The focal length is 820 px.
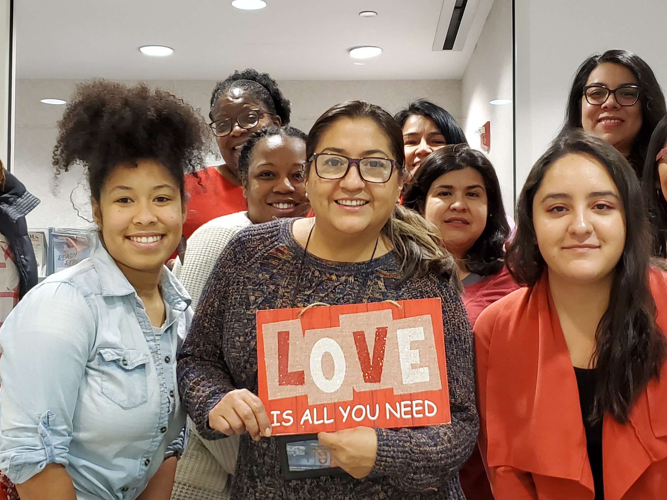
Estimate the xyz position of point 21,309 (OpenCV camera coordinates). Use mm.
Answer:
(-532, 101, 1458)

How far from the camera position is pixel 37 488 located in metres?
1.41

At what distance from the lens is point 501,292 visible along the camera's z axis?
2.12m

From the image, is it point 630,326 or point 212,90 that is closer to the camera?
point 630,326

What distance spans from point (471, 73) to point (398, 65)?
43 centimetres

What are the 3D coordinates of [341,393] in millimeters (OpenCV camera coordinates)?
(16, 245, 1403)

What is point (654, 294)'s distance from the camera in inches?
59.7

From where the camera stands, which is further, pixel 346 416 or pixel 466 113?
pixel 466 113

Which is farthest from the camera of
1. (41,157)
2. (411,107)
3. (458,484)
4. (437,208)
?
(41,157)

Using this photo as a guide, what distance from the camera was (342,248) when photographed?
156cm

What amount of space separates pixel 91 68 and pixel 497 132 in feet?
6.94

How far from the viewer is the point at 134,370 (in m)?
1.52

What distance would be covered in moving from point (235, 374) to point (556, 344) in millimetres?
612

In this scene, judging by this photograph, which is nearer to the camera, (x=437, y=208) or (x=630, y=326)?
(x=630, y=326)

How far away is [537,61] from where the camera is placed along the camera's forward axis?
146 inches

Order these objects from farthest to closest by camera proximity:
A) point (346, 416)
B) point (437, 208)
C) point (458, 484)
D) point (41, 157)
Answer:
1. point (41, 157)
2. point (437, 208)
3. point (458, 484)
4. point (346, 416)

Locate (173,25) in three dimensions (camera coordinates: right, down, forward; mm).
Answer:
(-848, -1196, 4450)

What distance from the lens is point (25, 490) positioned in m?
1.41

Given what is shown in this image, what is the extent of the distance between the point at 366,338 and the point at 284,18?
10.8 feet

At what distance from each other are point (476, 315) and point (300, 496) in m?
0.72

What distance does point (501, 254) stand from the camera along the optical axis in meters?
2.27

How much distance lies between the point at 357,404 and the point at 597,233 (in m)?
0.54

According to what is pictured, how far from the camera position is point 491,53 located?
4231 mm
